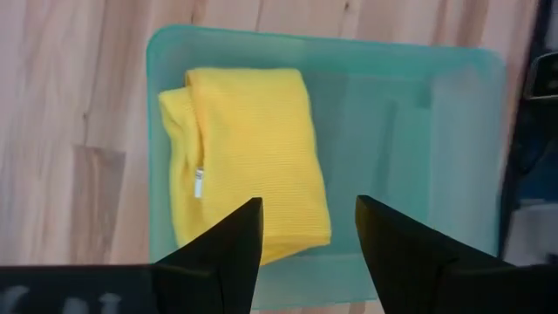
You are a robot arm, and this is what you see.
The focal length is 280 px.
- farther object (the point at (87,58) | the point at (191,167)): point at (87,58)
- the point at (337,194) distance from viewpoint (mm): 263
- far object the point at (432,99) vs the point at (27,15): point at (432,99)
